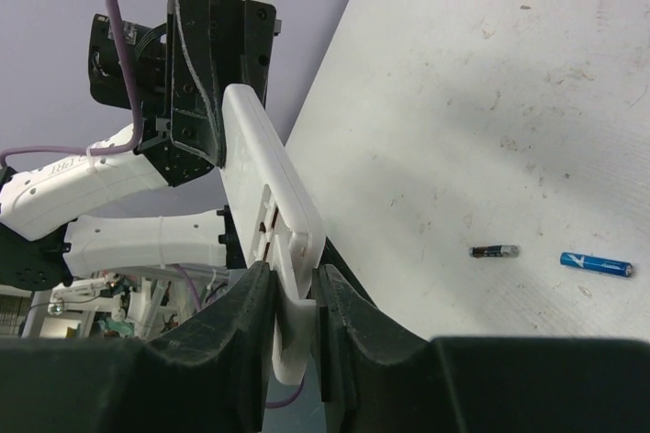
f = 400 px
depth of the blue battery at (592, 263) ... 28.0 centimeters
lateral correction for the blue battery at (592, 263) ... right
